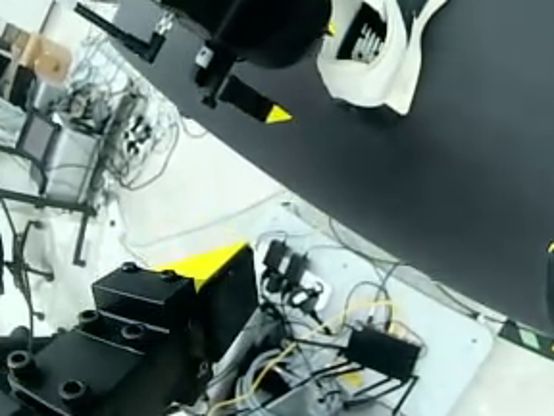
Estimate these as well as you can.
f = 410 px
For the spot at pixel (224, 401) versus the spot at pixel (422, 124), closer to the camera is the spot at pixel (422, 124).
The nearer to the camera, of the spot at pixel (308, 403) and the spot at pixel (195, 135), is the spot at pixel (308, 403).
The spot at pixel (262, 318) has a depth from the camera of 121.6 cm.
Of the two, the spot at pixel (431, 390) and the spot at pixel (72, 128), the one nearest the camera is the spot at pixel (431, 390).
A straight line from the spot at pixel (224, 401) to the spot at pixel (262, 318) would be 29.3 cm long.
